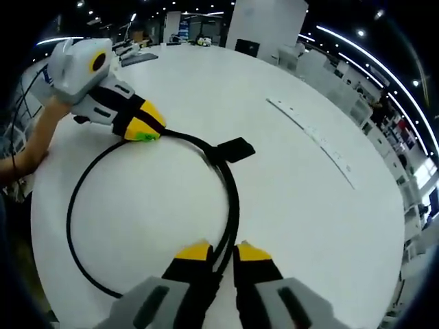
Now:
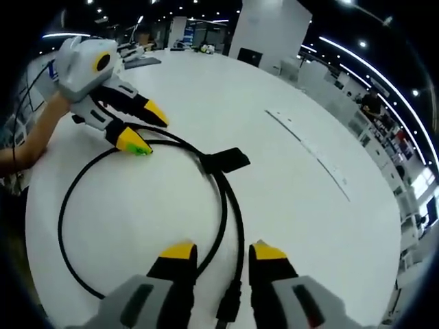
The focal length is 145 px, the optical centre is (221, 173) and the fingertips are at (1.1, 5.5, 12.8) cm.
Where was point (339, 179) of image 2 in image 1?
[344, 167]
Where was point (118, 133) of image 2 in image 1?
[125, 125]
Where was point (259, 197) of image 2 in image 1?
[266, 186]
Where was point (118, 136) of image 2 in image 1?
[126, 127]
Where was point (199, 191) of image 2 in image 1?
[206, 183]
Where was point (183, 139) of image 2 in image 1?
[185, 133]
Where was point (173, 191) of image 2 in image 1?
[181, 184]
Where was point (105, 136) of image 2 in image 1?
[113, 129]
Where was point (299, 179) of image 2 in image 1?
[304, 167]
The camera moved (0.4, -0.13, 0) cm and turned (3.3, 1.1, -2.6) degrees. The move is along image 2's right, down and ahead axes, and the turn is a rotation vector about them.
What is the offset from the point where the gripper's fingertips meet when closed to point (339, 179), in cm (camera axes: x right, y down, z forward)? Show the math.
Match in image 1: (344, 167)
Lens distortion: too large to triangulate
Estimated depth: about 23.0 cm
Right of the camera: about 25.0 cm
Down from the camera: about 1.3 cm
From the fingertips = (right, down, depth) - fingertips = (25.0, 1.3, 23.0) - (1.1, 5.5, 12.8) = (23.9, -4.2, 10.2) cm
Between the fingers? no
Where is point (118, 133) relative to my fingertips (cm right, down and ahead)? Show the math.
Match in image 1: (125, 125)
Lens distortion: too large to triangulate
Estimated depth: about 13.9 cm
Right of the camera: about -12.6 cm
Down from the camera: about -4.9 cm
From the fingertips = (right, down, depth) - fingertips = (-12.6, -4.9, 13.9) - (1.1, 5.5, 12.8) = (-13.7, -10.4, 1.1) cm
Between the fingers? no
